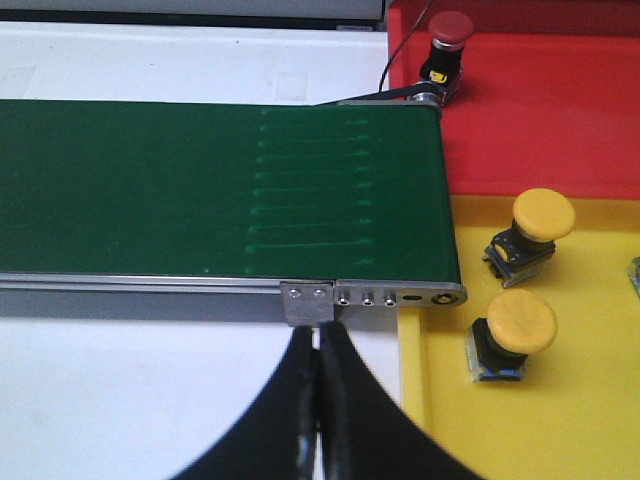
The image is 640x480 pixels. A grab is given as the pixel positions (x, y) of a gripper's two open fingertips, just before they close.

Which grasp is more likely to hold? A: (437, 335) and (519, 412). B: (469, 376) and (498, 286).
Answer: B

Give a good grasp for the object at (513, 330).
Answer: [[466, 304], [551, 373]]

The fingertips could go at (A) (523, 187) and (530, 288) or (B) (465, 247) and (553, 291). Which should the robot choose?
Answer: A

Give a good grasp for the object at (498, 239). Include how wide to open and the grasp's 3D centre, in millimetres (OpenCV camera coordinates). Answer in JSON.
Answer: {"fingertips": [[488, 214], [572, 259]], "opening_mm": 60, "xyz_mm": [145, 6, 338]}

